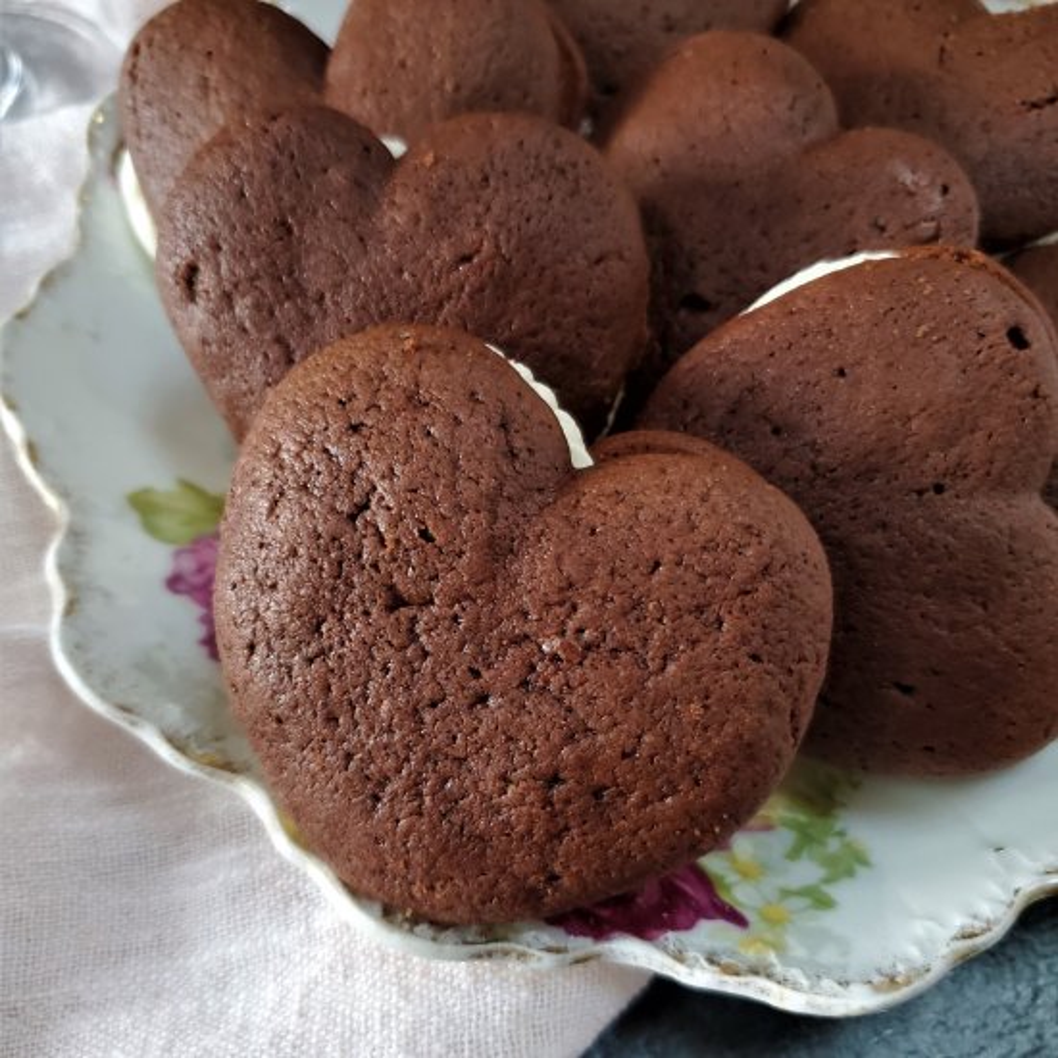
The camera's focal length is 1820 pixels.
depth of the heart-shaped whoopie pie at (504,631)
8.5 inches
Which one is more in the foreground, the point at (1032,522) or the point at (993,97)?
The point at (1032,522)
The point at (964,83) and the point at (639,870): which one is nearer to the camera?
The point at (639,870)
